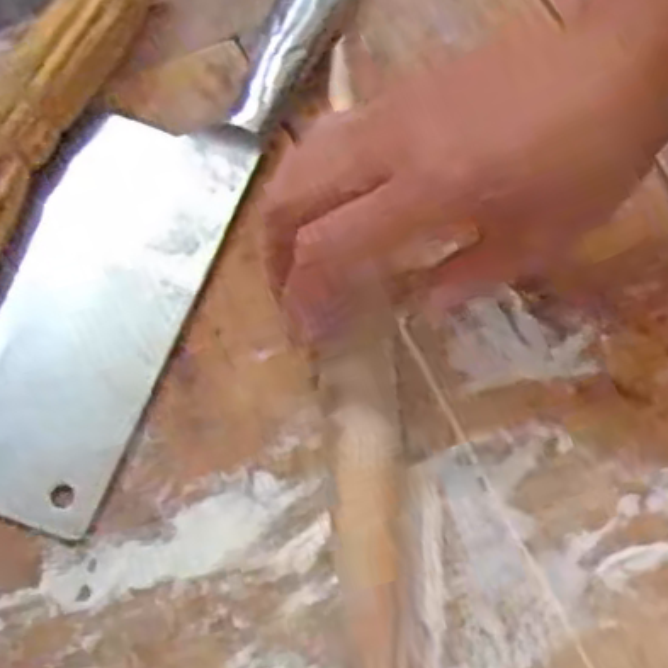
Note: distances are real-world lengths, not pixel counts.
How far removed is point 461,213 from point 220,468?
0.141 m

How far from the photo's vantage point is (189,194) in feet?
1.528

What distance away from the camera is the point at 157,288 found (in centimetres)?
45.2

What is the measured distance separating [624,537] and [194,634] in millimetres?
168

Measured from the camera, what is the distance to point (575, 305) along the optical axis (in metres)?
0.462

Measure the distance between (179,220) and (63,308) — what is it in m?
0.061

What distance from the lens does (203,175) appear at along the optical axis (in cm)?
46.8

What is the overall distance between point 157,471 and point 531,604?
152 mm

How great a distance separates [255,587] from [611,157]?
0.204m

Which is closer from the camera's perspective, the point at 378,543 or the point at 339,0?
the point at 378,543

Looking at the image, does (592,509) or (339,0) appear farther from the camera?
(339,0)

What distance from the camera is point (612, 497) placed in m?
0.440

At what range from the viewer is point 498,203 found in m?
0.382

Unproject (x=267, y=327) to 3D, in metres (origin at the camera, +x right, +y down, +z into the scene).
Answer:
(-0.027, -0.003, 0.453)

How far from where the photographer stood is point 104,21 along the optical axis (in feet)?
1.531

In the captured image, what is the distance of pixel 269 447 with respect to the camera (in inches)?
17.31

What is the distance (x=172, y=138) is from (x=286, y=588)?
0.638 feet

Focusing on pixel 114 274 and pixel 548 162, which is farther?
pixel 114 274

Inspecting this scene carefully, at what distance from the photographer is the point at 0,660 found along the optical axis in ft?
1.347

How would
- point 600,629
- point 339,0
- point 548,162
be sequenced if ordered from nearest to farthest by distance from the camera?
1. point 548,162
2. point 600,629
3. point 339,0

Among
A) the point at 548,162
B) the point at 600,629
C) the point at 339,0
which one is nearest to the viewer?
the point at 548,162

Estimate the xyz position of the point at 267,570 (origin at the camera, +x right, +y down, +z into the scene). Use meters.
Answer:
(-0.026, 0.090, 0.425)

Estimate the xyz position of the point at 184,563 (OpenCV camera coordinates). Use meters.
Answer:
(-0.058, 0.088, 0.424)
